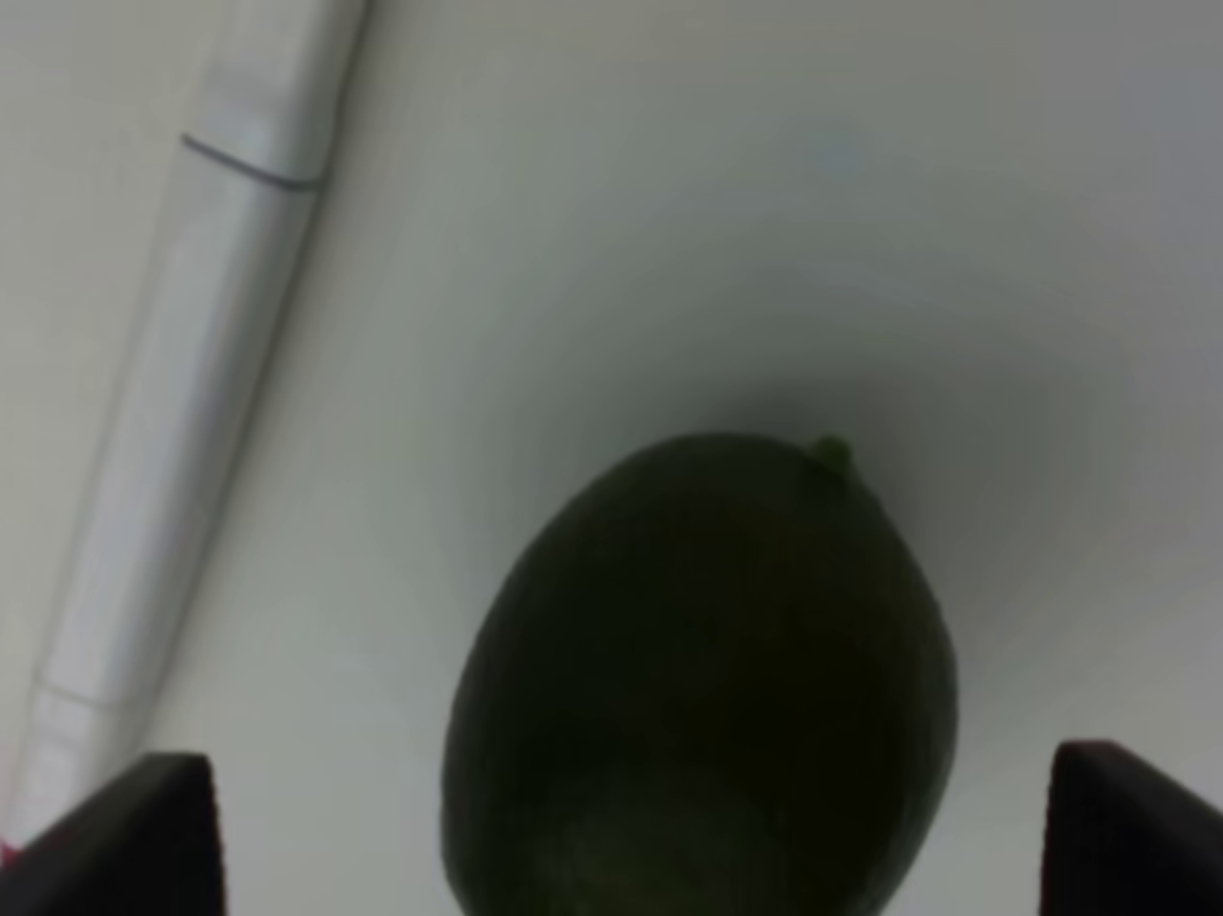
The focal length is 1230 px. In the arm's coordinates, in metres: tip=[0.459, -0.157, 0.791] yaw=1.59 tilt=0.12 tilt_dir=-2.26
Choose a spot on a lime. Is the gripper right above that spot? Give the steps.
Lime: at (700, 708)
Spot straight below the gripper: (643, 767)
Error right in the image ≈ 0.006 m
Error up in the image ≈ 0.006 m
Image right, in the arm's axes = (cos(yaw), sin(yaw)) = (cos(1.59), sin(1.59)) = (-0.019, 1.000)
Image up, in the arm's axes = (-sin(yaw), cos(yaw)) = (-1.000, -0.019)
Move = error right × image right + error up × image up = 0.006 × (-0.019, 1.000) + 0.006 × (-1.000, -0.019) = (-0.006, 0.006) m
Goal = tip + move = (0.459, -0.157) + (-0.006, 0.006) = (0.453, -0.151) m
Distance to move = √((-0.006)² + 0.006²) = 0.008 m
Lined up (within 0.02 m)? 0.008 < 0.02, so yes
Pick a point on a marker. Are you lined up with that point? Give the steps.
Marker: at (174, 440)
Spot straight below the gripper: (643, 767)
Error right in the image ≈ -0.075 m
Error up in the image ≈ 0.016 m
Image right, in the arm's axes = (cos(yaw), sin(yaw)) = (cos(1.59), sin(1.59)) = (-0.019, 1.000)
Image up, in the arm's axes = (-sin(yaw), cos(yaw)) = (-1.000, -0.019)
Move = error right × image right + error up × image up = -0.075 × (-0.019, 1.000) + 0.016 × (-1.000, -0.019) = (-0.015, -0.075) m
Goal = tip + move = (0.459, -0.157) + (-0.015, -0.075) = (0.444, -0.232) m
Distance to move = √((-0.015)² + (-0.075)²) = 0.076 m
Lined up (within 0.02 m)? 0.076 ≥ 0.02, so no
